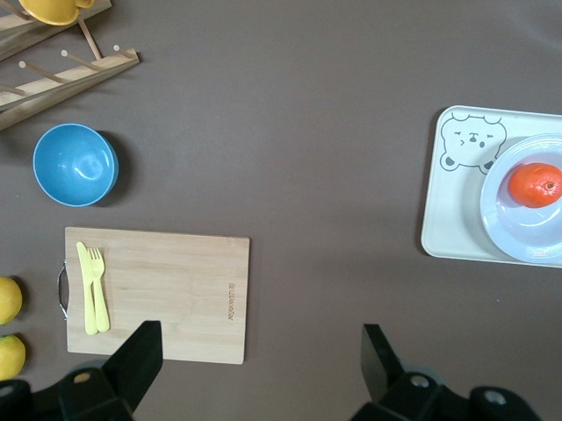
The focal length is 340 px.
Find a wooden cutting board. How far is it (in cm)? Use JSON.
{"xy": [184, 281], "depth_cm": 61.1}
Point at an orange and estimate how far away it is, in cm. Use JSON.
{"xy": [536, 183], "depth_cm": 54.3}
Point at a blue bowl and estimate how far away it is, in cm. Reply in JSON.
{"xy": [75, 161], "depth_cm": 58.0}
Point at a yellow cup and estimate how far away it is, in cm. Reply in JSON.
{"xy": [61, 13], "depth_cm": 51.0}
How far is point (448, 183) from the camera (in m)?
0.598
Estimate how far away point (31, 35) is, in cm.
56.0
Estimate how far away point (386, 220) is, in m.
0.609
